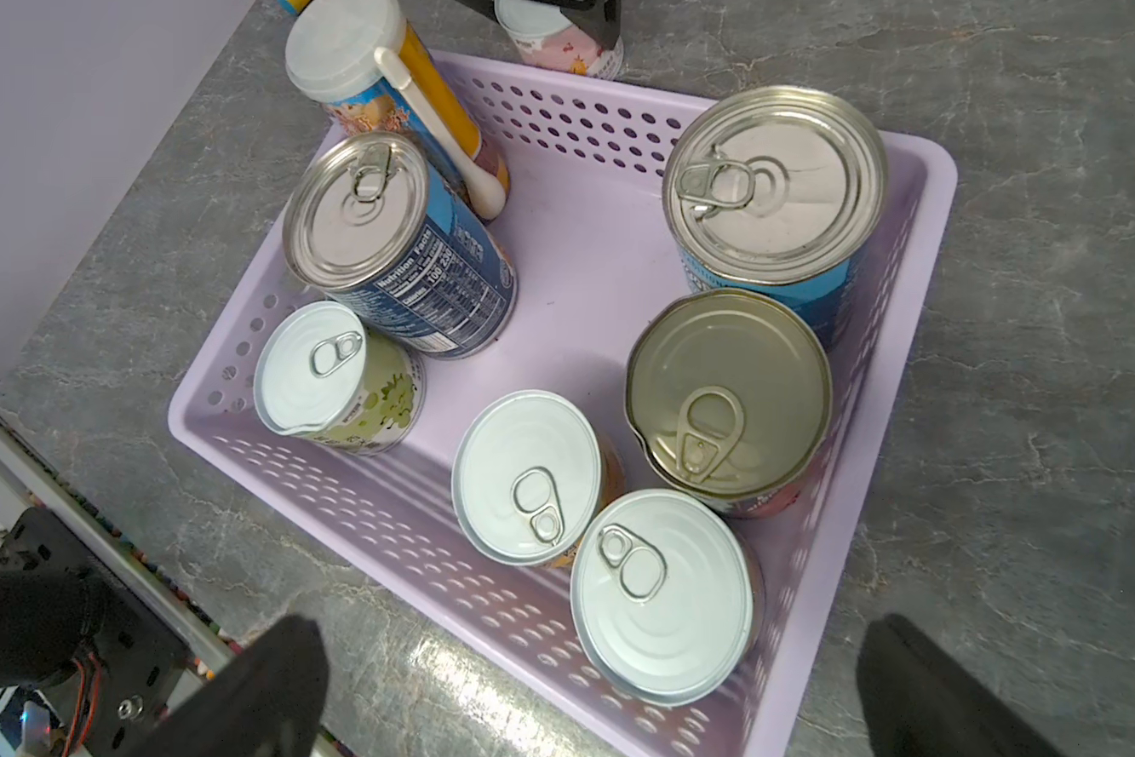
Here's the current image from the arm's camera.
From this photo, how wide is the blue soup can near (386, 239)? Roughly 75 mm
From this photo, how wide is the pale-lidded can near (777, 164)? Roughly 81 mm
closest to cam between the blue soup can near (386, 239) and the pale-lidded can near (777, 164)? The pale-lidded can
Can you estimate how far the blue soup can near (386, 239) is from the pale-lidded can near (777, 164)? Roughly 179 mm
